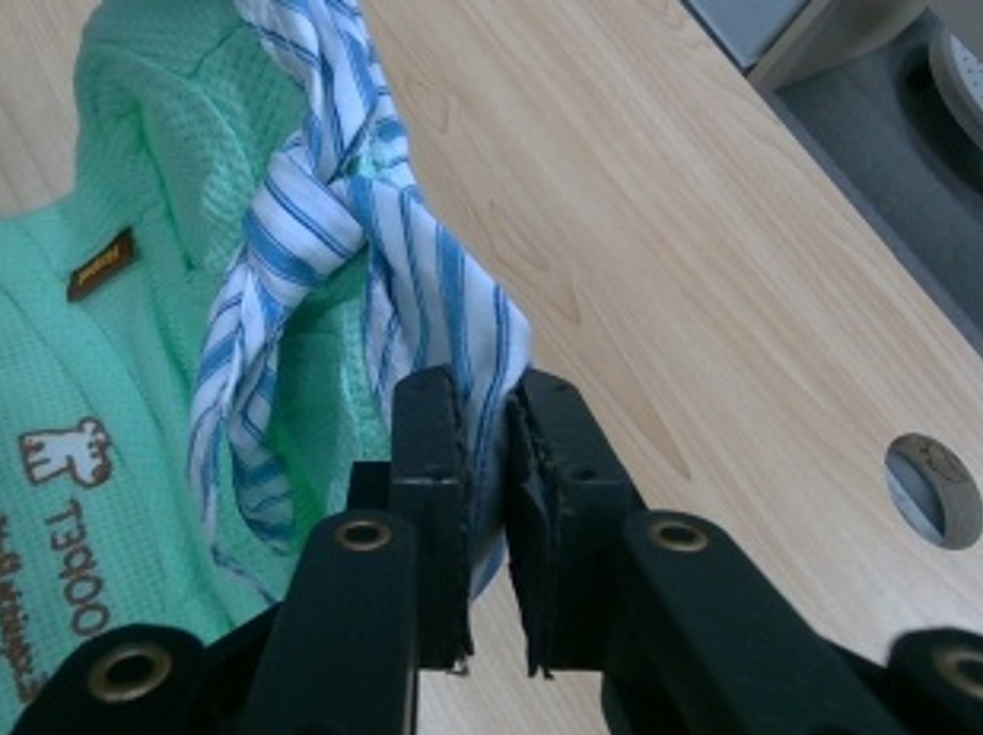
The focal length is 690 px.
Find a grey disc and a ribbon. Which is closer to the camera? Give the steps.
Grey disc: pixel (936, 488), depth ≈ 28.4 cm
Ribbon: pixel (450, 319), depth ≈ 8.7 cm
Depths: 8.7 < 28.4
Answer: ribbon
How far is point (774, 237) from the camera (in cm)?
31.8
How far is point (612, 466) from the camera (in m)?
0.075
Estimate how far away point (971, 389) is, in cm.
31.1
